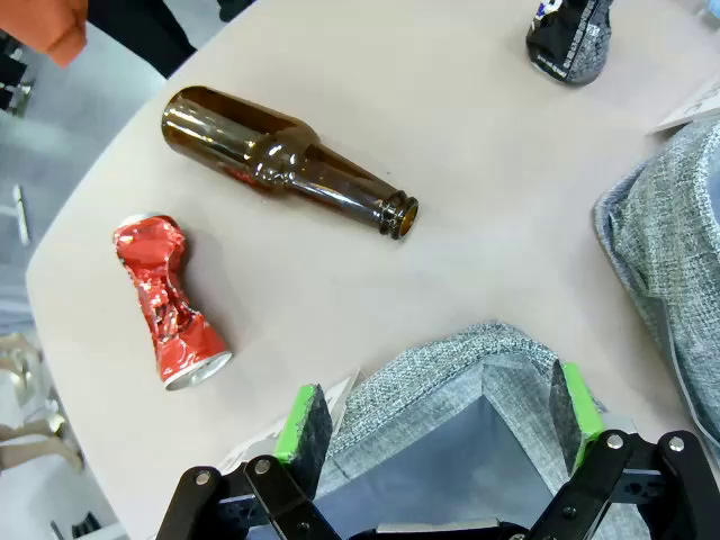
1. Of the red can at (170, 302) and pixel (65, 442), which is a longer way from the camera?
Pixel (65, 442).
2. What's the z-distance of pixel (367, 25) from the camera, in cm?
27.1 cm.
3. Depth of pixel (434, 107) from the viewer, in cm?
25.1 cm.
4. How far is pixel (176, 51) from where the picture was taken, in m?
0.947 m.
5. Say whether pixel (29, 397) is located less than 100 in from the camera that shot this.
Yes.
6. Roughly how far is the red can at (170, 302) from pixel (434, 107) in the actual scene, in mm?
214 mm.
